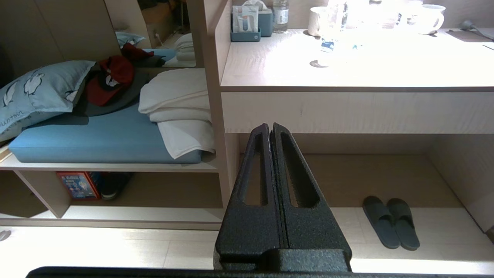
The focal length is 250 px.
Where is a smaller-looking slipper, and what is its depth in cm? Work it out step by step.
Pixel: (379, 216)
Endpoints: (373, 227), (392, 216)
Size in the image = √((392 − 373)² + (227 − 216)²) = 22 px
Actual size ≈ 10.4 cm
Distance = focal length × actual size / size in the image = 250 × 10.4 / 22 = 118.2 cm
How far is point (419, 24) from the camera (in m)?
1.001
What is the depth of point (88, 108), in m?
1.028
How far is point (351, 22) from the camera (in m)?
1.028
